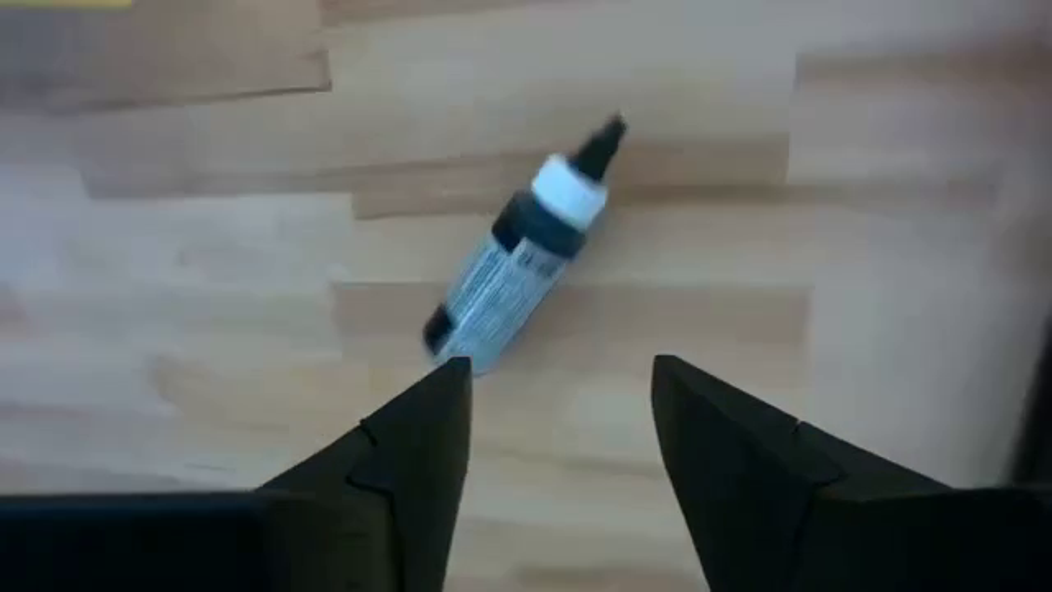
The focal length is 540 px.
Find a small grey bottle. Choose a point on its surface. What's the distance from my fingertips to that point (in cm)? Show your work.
Where the fingertips would meet: at (575, 384), depth ≈ 10.9 cm
Small grey bottle: at (523, 247), depth ≈ 19.9 cm
Ahead = object depth - fingertip depth = 19.9 - 10.9 = 9.0 cm
Right of the fingertips ≈ -1.0 cm
Down from the fingertips ≈ -3.6 cm
Total distance = √(ahead² + right² + down²) = √(9.0² + (-1.0)² + (-3.6)²) = 9.7 cm
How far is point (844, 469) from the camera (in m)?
0.06
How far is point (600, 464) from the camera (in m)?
0.26
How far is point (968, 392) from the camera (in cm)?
21.2
